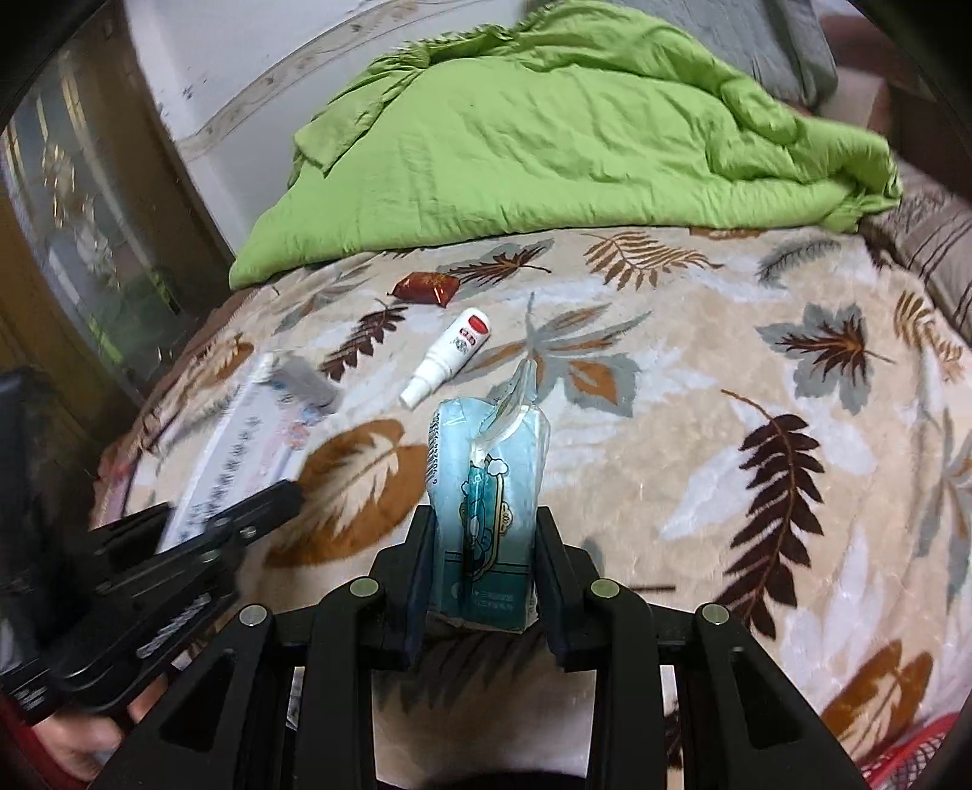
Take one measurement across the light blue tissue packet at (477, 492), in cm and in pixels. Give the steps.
Actual size: about 3.5 cm
Edge pixels: (427, 489), (537, 496)
Size in pixels = sqrt((537 - 427)^2 + (496 - 489)^2) = 110 px
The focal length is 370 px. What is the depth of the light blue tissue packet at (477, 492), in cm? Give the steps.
Depth = focal length * actual size / size in pixels = 370 * 3.5 / 110 = 11.8 cm
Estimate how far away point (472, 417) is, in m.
0.126
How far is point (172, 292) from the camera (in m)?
0.782
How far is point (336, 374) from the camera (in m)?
0.338
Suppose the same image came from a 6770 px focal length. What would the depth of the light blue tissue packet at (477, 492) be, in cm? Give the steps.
Depth = focal length * actual size / size in pixels = 6770 * 3.5 / 110 = 215.4 cm
